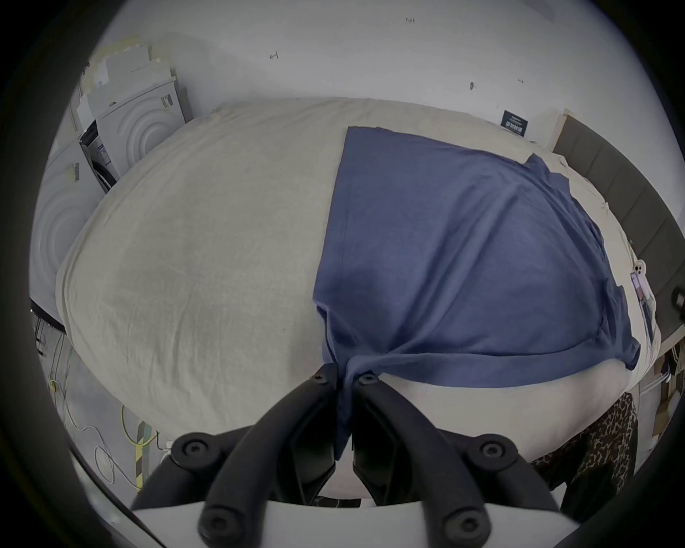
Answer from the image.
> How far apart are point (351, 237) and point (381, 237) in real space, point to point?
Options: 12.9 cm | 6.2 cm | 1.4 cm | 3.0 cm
3.0 cm
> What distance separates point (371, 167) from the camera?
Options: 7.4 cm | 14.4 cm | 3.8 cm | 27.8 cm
27.8 cm
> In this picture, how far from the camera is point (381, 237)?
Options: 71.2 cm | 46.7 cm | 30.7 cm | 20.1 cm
20.1 cm
